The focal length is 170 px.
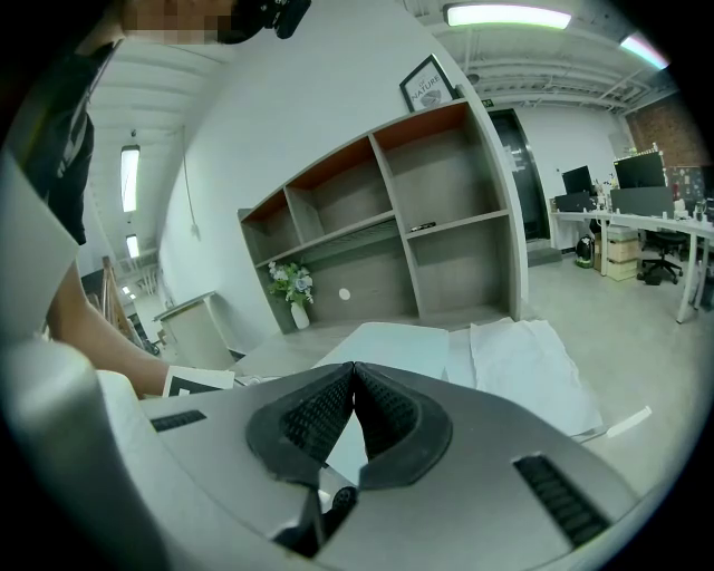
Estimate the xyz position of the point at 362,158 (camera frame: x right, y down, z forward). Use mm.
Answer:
(13, -384, 454)

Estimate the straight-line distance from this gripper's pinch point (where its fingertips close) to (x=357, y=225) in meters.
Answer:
0.380

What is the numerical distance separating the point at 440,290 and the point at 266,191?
33.38 inches

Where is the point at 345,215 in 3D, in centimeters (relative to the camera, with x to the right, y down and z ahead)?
(-4.4, -23.3, 56.5)

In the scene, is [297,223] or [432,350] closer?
[432,350]

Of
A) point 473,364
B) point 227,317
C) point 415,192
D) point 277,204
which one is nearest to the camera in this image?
point 473,364

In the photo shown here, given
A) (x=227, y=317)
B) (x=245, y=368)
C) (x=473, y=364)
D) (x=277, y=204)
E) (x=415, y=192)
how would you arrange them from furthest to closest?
(x=227, y=317) > (x=277, y=204) > (x=245, y=368) > (x=415, y=192) > (x=473, y=364)

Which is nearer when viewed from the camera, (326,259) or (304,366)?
(304,366)

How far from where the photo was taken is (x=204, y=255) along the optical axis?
45.18 inches

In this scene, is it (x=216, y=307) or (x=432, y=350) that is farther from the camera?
(x=216, y=307)

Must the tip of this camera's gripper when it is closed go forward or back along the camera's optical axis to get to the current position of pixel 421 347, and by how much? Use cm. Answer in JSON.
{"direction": "forward", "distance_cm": 21.1}

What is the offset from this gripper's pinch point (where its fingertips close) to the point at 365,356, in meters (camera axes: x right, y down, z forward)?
(0.023, 0.109, 0.242)

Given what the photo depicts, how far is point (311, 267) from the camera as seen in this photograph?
0.698 meters

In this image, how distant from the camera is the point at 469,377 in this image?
0.849ft

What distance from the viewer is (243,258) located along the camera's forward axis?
893 mm

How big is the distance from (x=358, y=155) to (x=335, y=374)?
546mm

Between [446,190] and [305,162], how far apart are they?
521mm

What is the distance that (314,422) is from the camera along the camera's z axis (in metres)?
0.060

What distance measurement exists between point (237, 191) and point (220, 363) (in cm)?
113.0

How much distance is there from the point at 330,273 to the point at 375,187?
0.361 meters

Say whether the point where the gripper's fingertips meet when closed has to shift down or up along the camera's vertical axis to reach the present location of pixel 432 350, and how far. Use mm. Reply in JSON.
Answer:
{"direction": "down", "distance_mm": 80}

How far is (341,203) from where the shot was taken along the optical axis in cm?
55.5

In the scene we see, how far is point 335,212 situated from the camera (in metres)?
0.576

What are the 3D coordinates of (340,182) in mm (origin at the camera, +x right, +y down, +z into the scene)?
(-59, -347, 531)

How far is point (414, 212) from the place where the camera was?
18.64 inches

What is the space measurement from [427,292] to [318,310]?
1.584 feet

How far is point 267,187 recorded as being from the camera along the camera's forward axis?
663 millimetres
